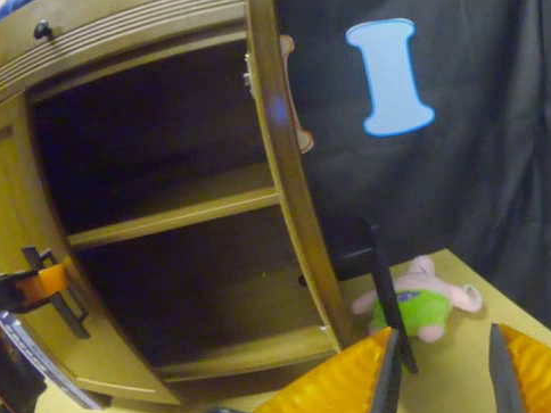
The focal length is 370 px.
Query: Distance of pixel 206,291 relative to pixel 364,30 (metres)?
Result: 0.775 m
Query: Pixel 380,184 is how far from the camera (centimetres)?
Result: 85.4 cm
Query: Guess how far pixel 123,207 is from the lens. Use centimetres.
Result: 58.3 cm
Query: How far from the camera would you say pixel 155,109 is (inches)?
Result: 27.3 in
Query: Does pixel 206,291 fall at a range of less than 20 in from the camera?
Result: no
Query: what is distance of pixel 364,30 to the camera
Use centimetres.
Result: 76.0 cm
